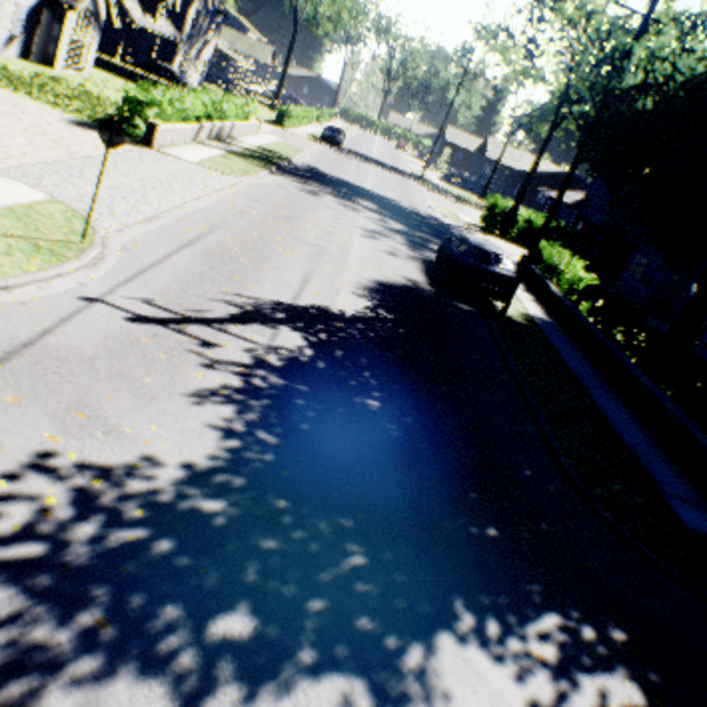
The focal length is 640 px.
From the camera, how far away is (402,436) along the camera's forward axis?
32.1 feet

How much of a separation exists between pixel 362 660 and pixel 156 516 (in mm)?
2306

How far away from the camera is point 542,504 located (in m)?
9.54

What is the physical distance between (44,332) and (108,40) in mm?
40742

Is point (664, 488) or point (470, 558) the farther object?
point (664, 488)

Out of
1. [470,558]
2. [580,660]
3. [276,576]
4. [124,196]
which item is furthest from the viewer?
[124,196]

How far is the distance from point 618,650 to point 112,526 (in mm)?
5455

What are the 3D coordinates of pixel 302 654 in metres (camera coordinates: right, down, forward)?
(-0.41, 2.47, 5.51)

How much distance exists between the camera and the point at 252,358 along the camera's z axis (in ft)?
33.6

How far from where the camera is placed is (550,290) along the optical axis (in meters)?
24.3

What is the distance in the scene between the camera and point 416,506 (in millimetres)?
8179

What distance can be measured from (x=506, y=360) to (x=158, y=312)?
8.62m

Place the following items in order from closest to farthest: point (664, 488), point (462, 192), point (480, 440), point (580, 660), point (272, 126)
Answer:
point (580, 660) < point (480, 440) < point (664, 488) < point (272, 126) < point (462, 192)

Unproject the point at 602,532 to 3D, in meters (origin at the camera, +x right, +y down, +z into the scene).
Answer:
(3.65, 2.58, 9.47)

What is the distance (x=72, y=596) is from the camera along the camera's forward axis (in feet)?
16.9

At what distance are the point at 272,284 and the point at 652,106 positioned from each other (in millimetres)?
11077

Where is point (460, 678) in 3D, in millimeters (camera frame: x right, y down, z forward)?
(968, 2877, 5925)

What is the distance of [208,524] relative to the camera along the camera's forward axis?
6.45 metres

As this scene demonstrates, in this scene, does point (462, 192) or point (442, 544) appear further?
point (462, 192)

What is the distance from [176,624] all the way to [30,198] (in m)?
10.4

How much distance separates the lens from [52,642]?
4.77 m

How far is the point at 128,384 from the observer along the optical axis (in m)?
8.16

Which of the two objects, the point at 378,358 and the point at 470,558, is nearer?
the point at 470,558
